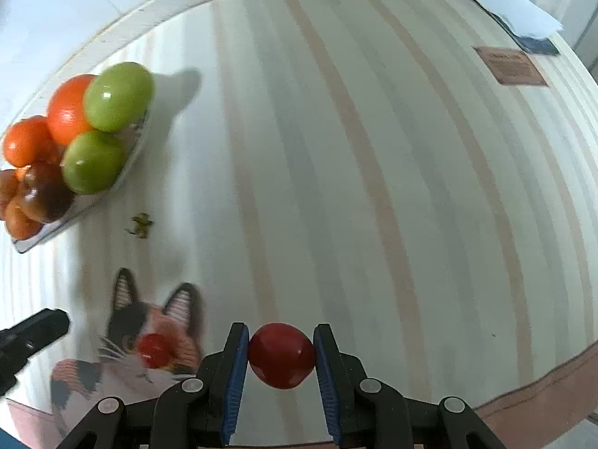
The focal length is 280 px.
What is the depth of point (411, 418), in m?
0.066
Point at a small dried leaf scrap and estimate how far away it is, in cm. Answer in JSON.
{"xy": [139, 225], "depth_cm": 21.1}
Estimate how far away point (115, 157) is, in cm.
18.8
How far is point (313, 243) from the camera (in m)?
0.175
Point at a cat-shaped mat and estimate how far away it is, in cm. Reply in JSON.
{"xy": [130, 342], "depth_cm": 20.4}
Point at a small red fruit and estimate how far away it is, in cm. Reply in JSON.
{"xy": [282, 355], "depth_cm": 11.1}
